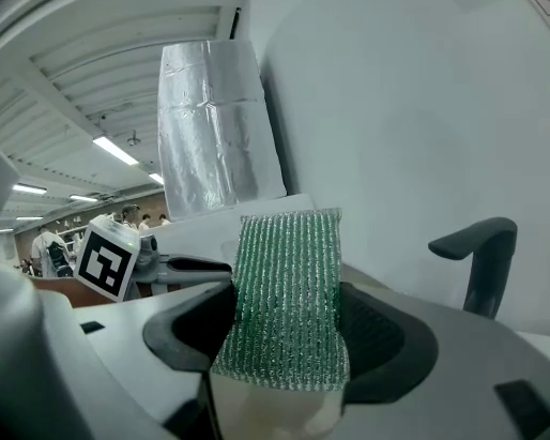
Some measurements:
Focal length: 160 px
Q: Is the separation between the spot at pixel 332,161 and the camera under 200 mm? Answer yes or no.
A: No
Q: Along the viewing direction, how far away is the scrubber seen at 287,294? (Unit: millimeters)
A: The estimated depth of the scrubber seen at 287,294 from the camera is 95 mm.
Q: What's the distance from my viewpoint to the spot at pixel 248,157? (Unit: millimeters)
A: Relative to the camera, the spot at pixel 248,157 sits at a depth of 460 mm.
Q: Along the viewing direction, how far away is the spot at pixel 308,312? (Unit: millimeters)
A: The depth of the spot at pixel 308,312 is 87 mm.
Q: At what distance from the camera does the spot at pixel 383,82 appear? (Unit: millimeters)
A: The distance between the lens and the spot at pixel 383,82 is 188 mm.
